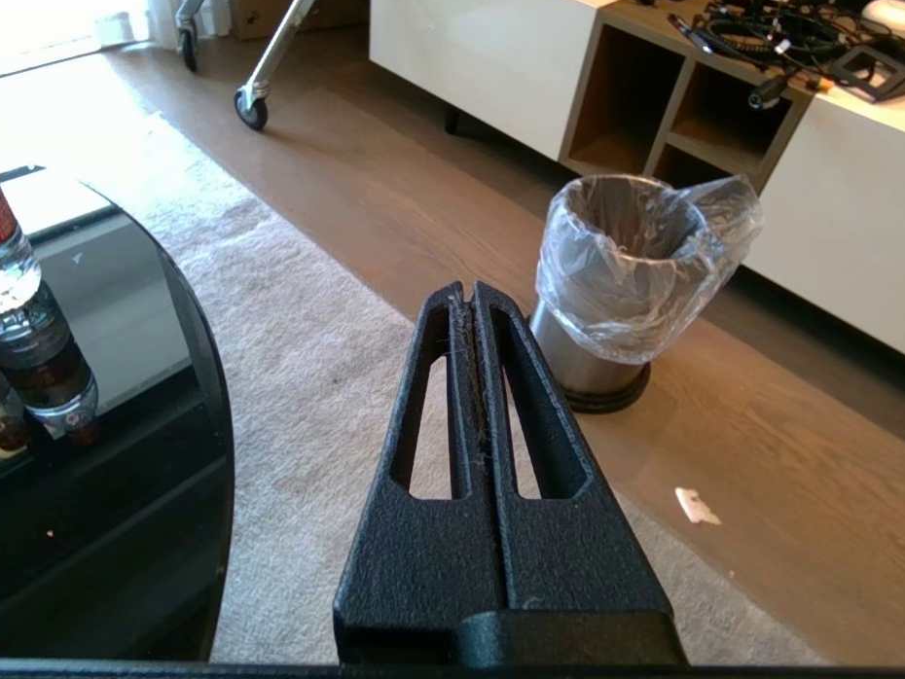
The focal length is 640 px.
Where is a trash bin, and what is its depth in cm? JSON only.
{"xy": [648, 239], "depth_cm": 91.7}
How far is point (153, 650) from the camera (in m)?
0.32
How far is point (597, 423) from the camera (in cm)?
98.5
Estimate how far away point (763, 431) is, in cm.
99.2
